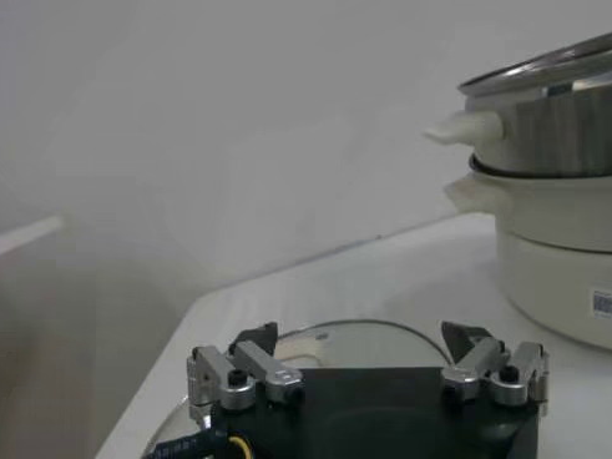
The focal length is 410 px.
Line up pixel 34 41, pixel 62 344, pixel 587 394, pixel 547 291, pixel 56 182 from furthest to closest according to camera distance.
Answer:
pixel 62 344 → pixel 56 182 → pixel 34 41 → pixel 547 291 → pixel 587 394

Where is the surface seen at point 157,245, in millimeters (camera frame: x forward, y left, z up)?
(718, 251, -27)

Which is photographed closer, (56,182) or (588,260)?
(588,260)

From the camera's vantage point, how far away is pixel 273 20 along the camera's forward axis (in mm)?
612

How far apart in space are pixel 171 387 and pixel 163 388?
0.01 meters

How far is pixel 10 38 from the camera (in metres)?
0.63

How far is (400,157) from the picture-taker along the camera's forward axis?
2.170 feet

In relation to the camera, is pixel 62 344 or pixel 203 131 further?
pixel 62 344

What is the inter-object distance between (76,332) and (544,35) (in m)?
0.93

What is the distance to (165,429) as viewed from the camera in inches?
16.05

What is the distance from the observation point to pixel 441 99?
2.076 ft

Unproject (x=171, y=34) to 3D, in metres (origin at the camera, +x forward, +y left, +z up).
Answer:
(0.622, 0.198, 0.288)

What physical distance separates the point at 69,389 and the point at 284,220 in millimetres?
534

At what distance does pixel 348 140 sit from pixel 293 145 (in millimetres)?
88

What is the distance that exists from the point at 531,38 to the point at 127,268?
758mm

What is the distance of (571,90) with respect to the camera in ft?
0.77

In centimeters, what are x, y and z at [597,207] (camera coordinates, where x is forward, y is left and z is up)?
(25.2, -19.1, 1.4)

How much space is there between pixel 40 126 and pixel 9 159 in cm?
7.7

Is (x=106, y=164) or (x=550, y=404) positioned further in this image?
(x=106, y=164)

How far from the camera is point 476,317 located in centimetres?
40.1

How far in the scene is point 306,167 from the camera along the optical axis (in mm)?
672

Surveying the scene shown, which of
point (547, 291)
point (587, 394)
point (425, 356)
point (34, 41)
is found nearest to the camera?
point (587, 394)

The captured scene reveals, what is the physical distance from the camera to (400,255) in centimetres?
61.1
